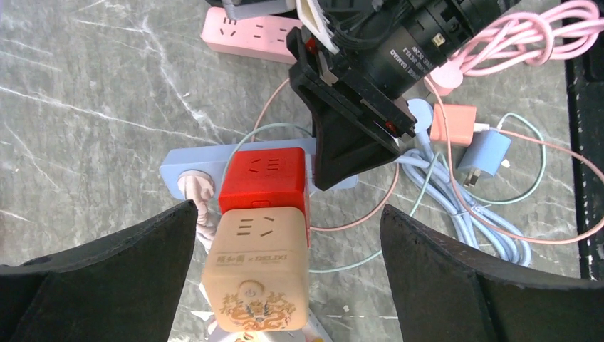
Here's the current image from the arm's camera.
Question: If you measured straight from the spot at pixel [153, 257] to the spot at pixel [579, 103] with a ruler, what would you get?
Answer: 18.0 inches.

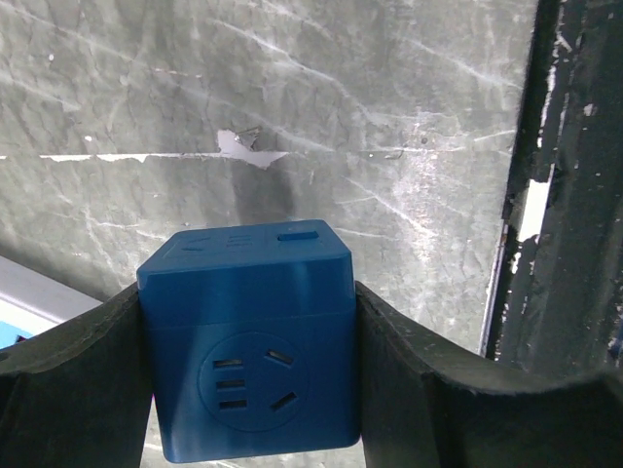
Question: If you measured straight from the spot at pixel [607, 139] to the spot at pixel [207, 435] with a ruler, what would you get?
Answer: 8.1 inches.

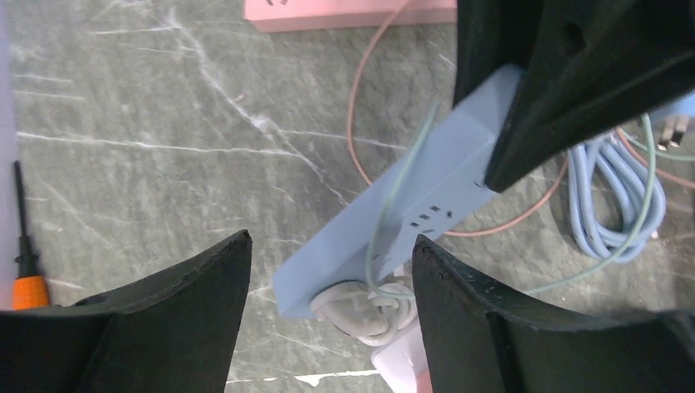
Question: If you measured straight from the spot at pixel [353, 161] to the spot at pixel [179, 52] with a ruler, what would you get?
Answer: 8.0 inches.

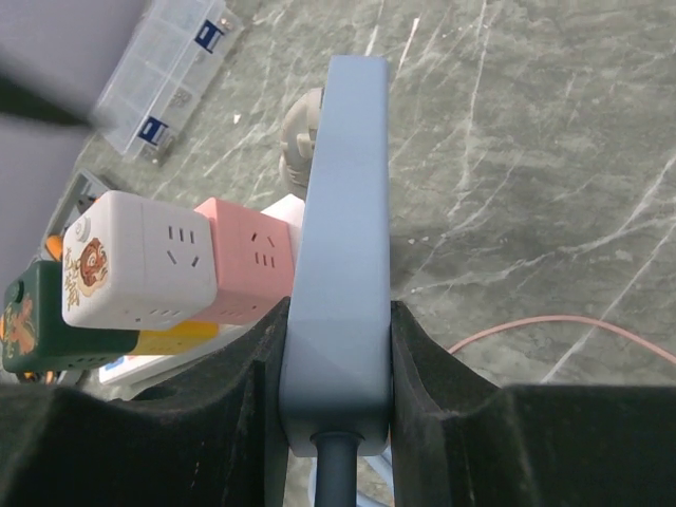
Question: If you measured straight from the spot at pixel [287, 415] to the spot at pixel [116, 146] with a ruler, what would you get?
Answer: 19.8 inches.

